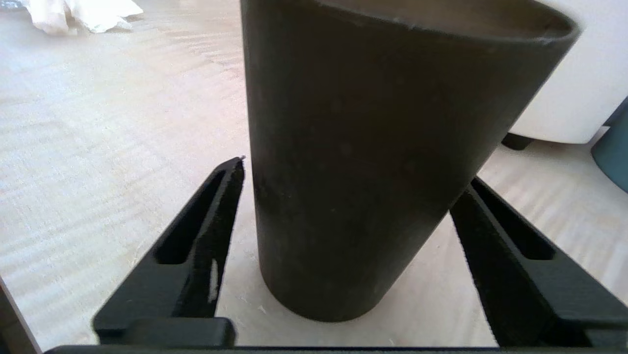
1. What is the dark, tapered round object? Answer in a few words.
A dark brown cup.
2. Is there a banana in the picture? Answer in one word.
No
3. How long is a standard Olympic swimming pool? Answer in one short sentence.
An Olympic swimming pool is 50 metres long.
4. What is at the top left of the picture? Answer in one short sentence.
It is a crumpled white tissue or cloth.
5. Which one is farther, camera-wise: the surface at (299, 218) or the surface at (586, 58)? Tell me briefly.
It would be the surface at (586, 58).
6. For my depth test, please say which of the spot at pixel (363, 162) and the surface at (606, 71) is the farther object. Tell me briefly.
The surface at (606, 71) is the farther one.
